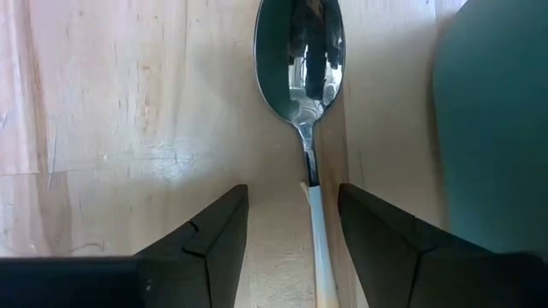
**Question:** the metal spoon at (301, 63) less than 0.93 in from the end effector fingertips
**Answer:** No.

